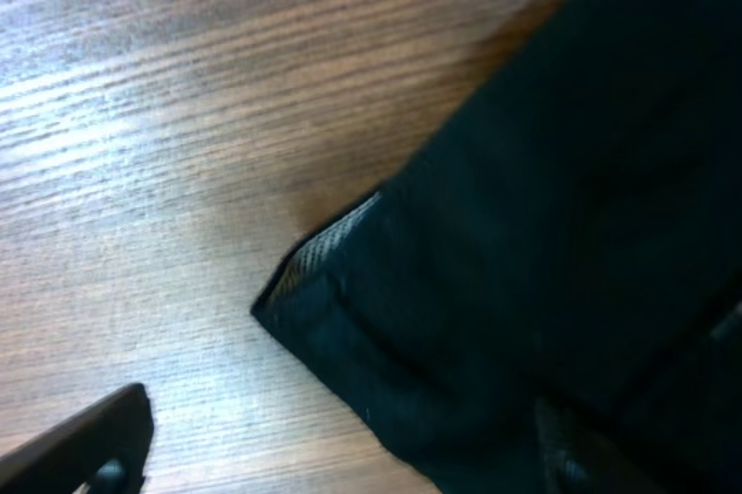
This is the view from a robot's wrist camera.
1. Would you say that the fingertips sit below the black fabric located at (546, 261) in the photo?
Yes.
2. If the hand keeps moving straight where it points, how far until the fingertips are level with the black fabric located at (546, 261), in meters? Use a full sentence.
Moving straight along its axis, the tool tip reaches the level of the black fabric located at (546, 261) after 0.043m.
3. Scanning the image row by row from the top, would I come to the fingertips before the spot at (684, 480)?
Yes.
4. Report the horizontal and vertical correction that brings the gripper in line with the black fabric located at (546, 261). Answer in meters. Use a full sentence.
The end effector points straight at the black fabric located at (546, 261) after shifting 0.058m to the right and 0.012m up.
